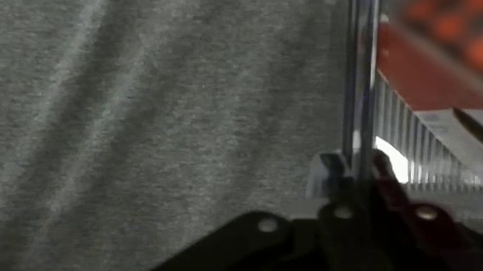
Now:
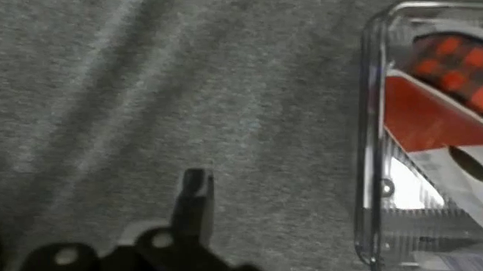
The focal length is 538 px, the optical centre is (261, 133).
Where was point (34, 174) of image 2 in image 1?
[5, 221]
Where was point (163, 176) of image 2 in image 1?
[142, 207]
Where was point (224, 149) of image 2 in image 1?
[204, 172]
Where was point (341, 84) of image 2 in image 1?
[319, 89]
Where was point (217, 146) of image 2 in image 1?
[195, 170]
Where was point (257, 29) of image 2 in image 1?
[224, 42]
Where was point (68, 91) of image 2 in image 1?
[32, 129]
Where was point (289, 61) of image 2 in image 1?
[262, 71]
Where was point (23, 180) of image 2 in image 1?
out of view
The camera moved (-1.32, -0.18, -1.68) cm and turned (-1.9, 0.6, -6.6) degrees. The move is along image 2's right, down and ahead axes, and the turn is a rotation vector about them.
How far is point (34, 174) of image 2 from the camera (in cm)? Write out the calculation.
Same point in image 1: (5, 221)
Lens distortion: small
Corrected for the turn = (5, 221) rotated by (1.9, -0.6, 6.6) degrees = (-8, 173)
Parallax in x = -8 - 34 = -42 px
Pixels from centre = -8 - 261 = -269 px
Depth = (focal length * move right - pixels from centre * move ahead) / parallax = (538 * (-1.32) - (-269) * (-1.68)) / (-42) = (-710.16 - 451.92) / (-42) = -1162.08 / (-42) = 27.7 cm
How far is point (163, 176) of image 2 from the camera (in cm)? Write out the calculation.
Same point in image 1: (142, 207)
Lens distortion: small
Corrected for the turn = (142, 207) rotated by (1.9, -0.6, 6.6) degrees = (130, 175)
Parallax in x = 130 - 163 = -33 px
Pixels from centre = 130 - 261 = -131 px
Depth = (focal length * move right - pixels from centre * move ahead) / parallax = (538 * (-1.32) - (-131) * (-1.68)) / (-33) = (-710.16 - 220.08) / (-33) = -930.24 / (-33) = 28.2 cm
